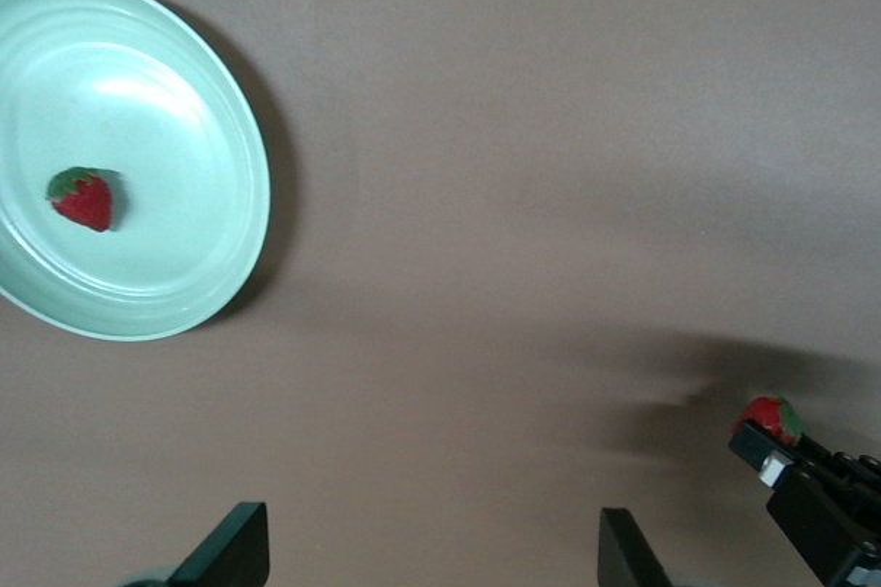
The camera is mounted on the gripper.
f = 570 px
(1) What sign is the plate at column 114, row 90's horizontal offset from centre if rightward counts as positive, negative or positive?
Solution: negative
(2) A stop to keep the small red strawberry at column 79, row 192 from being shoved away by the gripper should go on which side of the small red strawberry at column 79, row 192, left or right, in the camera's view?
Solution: left
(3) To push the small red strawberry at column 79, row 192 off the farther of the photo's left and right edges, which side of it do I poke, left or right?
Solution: left
